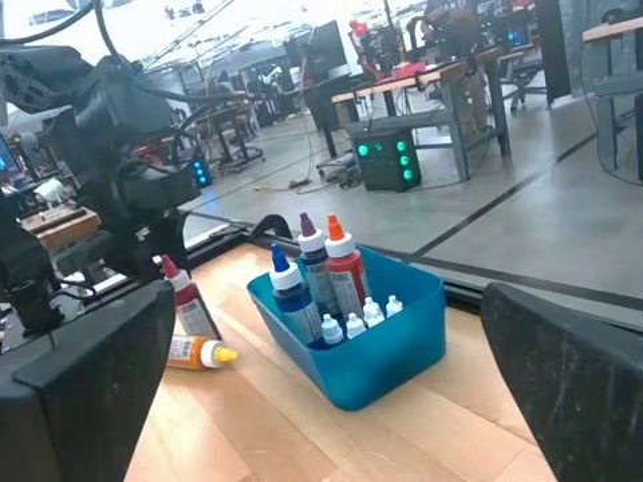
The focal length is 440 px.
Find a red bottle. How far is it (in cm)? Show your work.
Location: (346, 265)
Edge pixels: (330, 269), (361, 260)
Apparent size = √((361 − 330)² + (269 − 260)²) = 32 px
Physical size ≈ 2.9 cm
Depth = focal length × physical size / apparent size = 440 × 2.9 / 32 = 39.9 cm
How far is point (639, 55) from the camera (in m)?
2.154
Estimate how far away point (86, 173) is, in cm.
42.9
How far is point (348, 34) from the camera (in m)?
3.242
